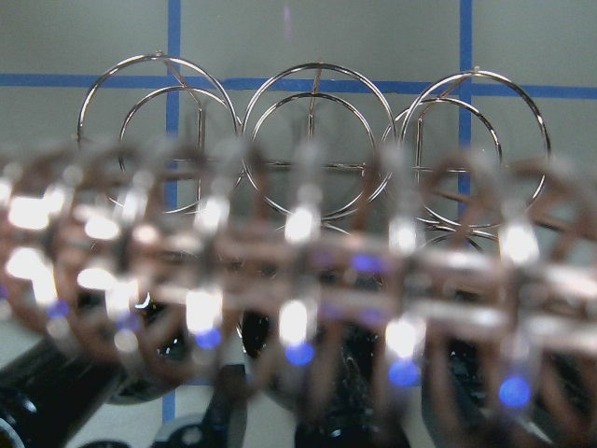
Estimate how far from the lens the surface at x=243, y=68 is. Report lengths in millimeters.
344 mm.
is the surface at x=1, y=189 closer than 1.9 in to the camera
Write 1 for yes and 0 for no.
0
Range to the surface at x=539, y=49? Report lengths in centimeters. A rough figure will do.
35 cm.
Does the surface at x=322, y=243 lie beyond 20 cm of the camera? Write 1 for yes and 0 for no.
0
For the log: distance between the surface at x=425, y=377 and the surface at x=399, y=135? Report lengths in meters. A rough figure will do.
0.22 m.
